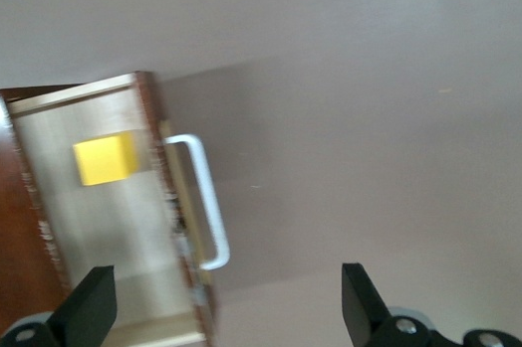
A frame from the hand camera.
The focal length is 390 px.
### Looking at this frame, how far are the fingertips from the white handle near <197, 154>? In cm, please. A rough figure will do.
roughly 31 cm

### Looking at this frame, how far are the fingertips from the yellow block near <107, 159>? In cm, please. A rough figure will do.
roughly 31 cm

